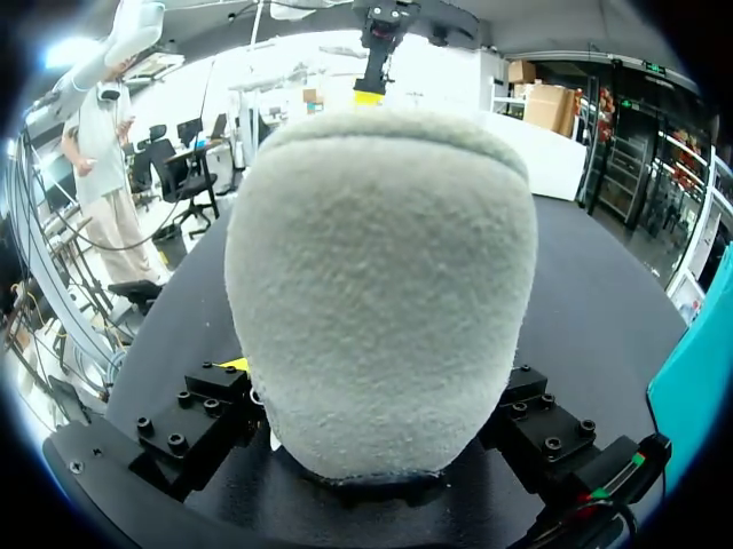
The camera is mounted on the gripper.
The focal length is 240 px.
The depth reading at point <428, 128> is four centimetres.
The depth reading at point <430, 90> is three hundred thirty-nine centimetres.
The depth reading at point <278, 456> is eight centimetres.
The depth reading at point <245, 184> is four centimetres.
